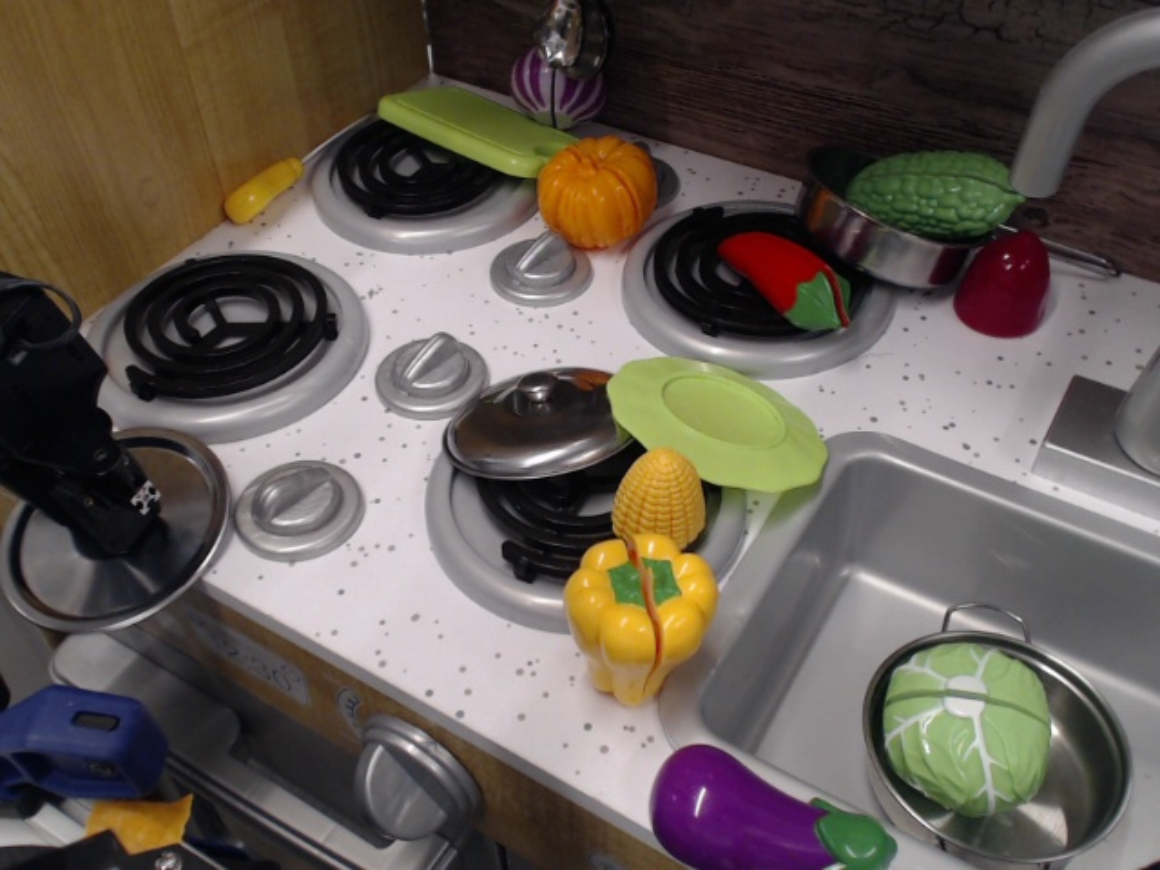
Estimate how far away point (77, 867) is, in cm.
26.5
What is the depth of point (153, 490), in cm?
41.1
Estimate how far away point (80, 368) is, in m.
0.410
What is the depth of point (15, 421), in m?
0.391
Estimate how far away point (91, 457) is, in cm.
39.5
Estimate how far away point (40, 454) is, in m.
0.400
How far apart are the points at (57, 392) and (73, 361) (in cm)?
1.3
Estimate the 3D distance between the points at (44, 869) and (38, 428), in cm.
18.6
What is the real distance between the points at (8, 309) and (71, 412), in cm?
4.5
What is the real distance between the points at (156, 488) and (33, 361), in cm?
6.2
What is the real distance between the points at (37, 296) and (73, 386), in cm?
3.7
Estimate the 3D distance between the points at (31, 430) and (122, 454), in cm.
3.6
